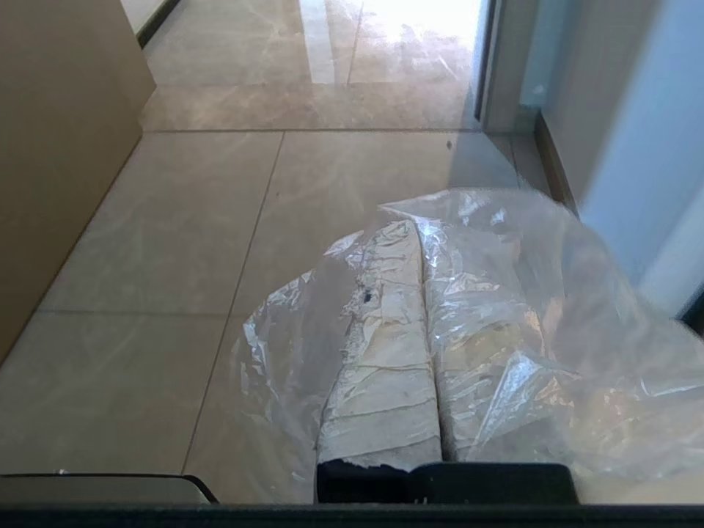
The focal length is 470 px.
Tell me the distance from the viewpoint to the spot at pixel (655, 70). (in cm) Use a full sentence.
Measured from the camera, the spot at pixel (655, 70) is 67.4 cm away.
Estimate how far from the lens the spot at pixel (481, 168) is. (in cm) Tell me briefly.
The depth of the spot at pixel (481, 168) is 116.9 cm.
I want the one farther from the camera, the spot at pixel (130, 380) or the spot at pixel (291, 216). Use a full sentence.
Between the spot at pixel (130, 380) and the spot at pixel (291, 216), the one lying at greater depth is the spot at pixel (291, 216).
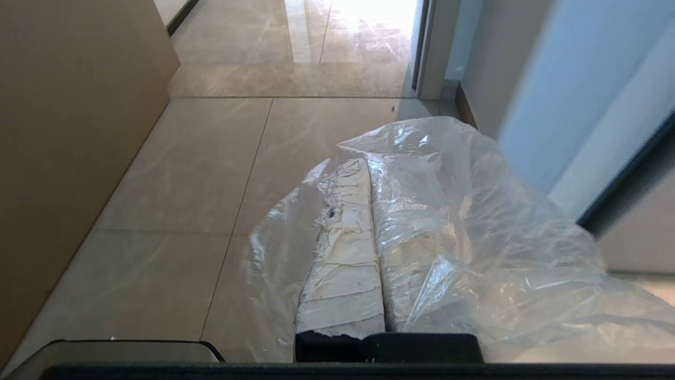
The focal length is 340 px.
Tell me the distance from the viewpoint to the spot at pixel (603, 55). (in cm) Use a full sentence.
Measured from the camera, the spot at pixel (603, 55) is 52.3 cm away.
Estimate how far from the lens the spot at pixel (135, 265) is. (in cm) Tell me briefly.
The depth of the spot at pixel (135, 265) is 86.2 cm.
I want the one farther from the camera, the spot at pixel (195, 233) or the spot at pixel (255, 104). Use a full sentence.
Between the spot at pixel (195, 233) and the spot at pixel (255, 104), the one lying at greater depth is the spot at pixel (255, 104).
